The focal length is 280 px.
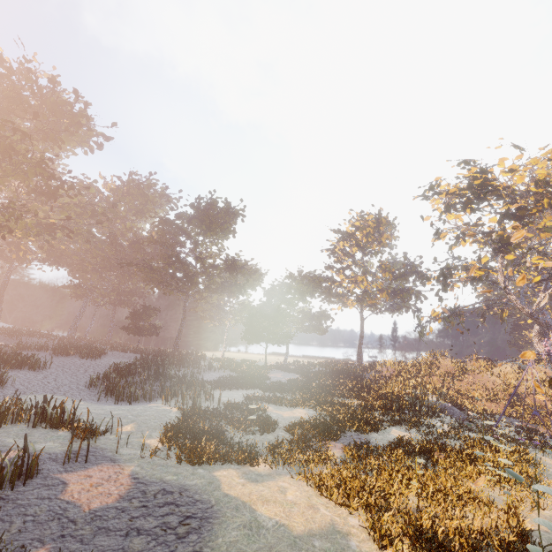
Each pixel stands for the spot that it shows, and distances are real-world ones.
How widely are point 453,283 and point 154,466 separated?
36507 mm

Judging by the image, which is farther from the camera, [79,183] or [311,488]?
[79,183]

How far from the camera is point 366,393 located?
2604cm

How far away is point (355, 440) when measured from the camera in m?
14.4

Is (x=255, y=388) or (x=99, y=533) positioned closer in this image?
(x=99, y=533)

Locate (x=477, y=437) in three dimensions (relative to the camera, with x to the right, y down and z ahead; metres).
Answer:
(10.69, 8.58, 14.98)

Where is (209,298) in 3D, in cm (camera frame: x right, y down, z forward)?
(-1217, 424, 5208)

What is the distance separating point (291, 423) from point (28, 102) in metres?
40.7

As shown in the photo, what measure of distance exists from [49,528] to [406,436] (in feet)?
50.5

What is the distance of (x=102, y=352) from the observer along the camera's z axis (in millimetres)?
39201

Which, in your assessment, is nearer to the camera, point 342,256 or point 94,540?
point 94,540

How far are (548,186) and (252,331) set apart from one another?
35378mm

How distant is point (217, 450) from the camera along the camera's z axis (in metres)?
11.4

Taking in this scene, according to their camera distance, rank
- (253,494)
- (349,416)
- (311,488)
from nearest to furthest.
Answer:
(253,494) → (311,488) → (349,416)

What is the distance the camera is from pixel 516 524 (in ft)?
25.1

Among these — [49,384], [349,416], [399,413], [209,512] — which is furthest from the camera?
[49,384]

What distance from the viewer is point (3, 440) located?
35.4 ft

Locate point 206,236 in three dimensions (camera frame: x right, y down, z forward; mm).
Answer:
(-11084, -6314, 44998)

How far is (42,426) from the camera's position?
12512 mm

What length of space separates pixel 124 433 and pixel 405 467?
11.7 meters

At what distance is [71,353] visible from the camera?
123 ft

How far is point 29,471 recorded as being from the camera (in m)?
8.36

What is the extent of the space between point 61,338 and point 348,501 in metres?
57.5
